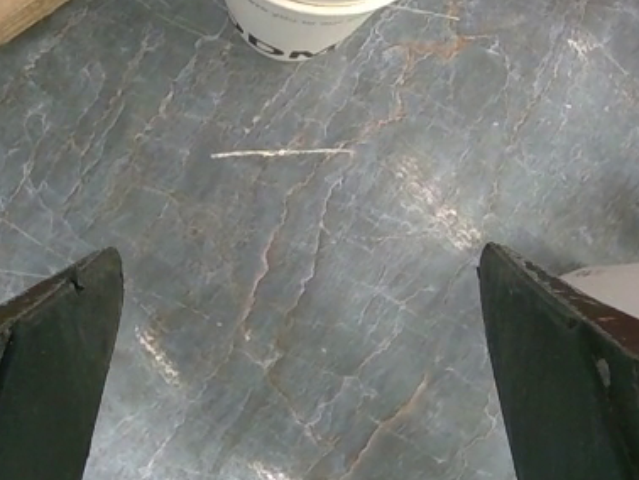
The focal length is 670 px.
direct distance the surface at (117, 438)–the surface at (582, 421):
26 cm
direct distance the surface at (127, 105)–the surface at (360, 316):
15 cm
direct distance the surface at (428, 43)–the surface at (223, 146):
12 cm
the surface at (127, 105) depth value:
31 cm
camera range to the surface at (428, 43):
33 cm
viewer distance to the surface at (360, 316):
33 cm
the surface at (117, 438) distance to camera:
31 cm
